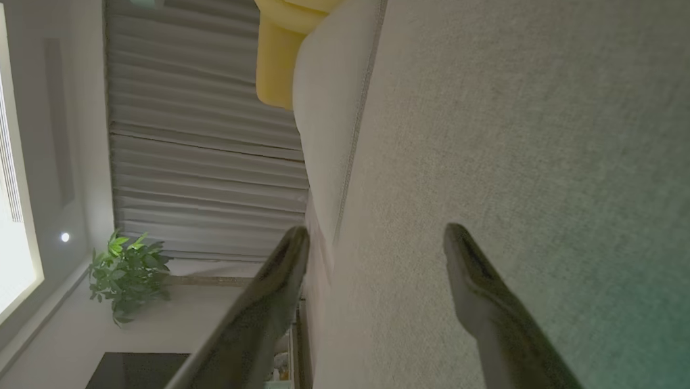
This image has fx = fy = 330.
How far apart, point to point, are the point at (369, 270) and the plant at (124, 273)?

About 3.45 m

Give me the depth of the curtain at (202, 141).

About 3.66 m

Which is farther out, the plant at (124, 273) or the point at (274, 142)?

The point at (274, 142)

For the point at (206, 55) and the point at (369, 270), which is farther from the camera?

The point at (206, 55)

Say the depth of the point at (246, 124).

About 3.64 m

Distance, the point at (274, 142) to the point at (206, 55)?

About 1.03 m

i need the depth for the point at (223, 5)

About 3.24 m

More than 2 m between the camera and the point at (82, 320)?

Yes

